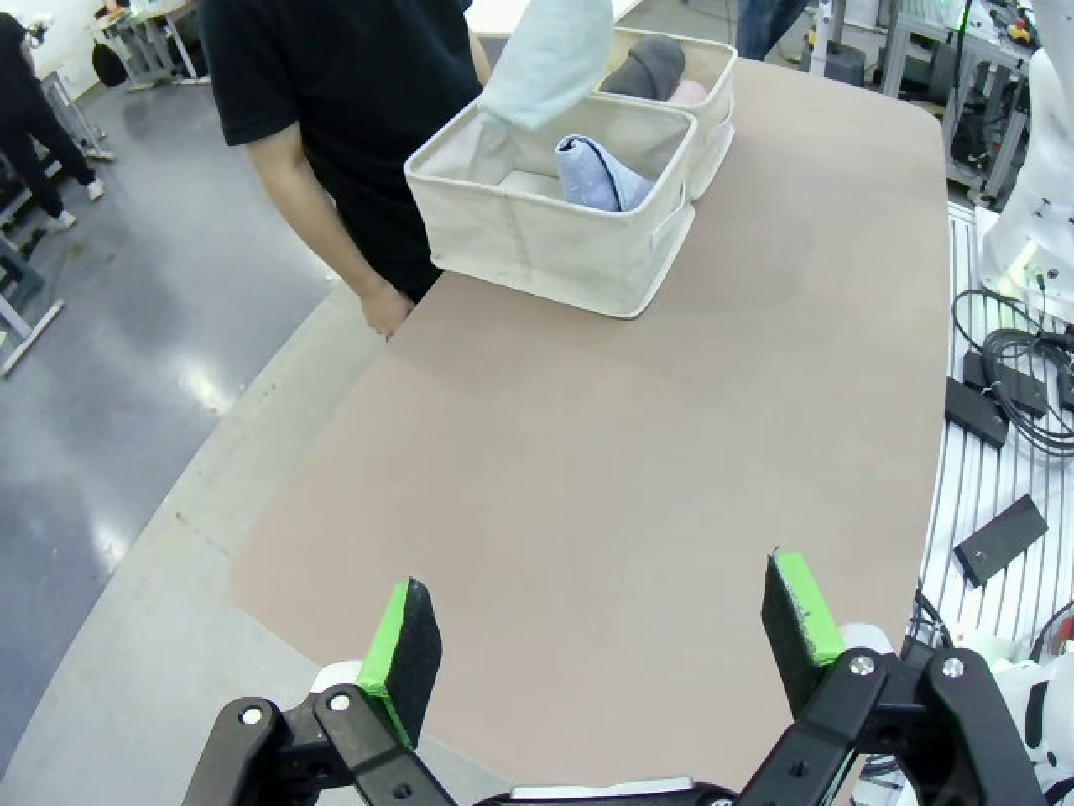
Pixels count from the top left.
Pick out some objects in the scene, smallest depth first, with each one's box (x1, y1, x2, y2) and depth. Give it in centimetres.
1. blue rolled cloth: [555, 136, 654, 212], 54.1 cm
2. black rectangular box: [955, 494, 1047, 586], 56.8 cm
3. white fabric storage bin: [406, 96, 696, 317], 58.8 cm
4. dark gray rolled cloth: [601, 35, 686, 101], 70.7 cm
5. white fabric storage bin: [609, 27, 738, 200], 76.2 cm
6. pink rolled cloth: [666, 79, 710, 107], 81.0 cm

